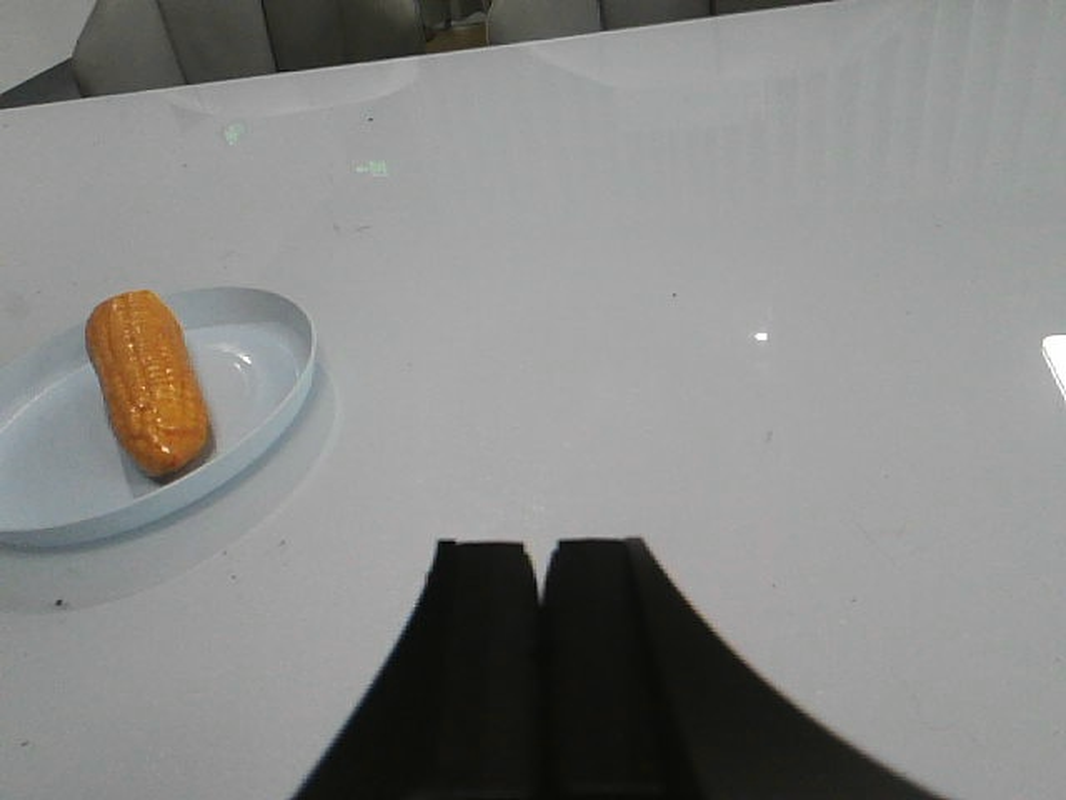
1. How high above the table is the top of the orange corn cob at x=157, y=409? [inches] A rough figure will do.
Its top is 2 inches up.
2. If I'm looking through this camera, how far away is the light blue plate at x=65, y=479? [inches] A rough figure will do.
The camera is 15 inches from the light blue plate at x=65, y=479.
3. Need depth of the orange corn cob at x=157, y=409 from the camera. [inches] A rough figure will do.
14 inches, roughly.
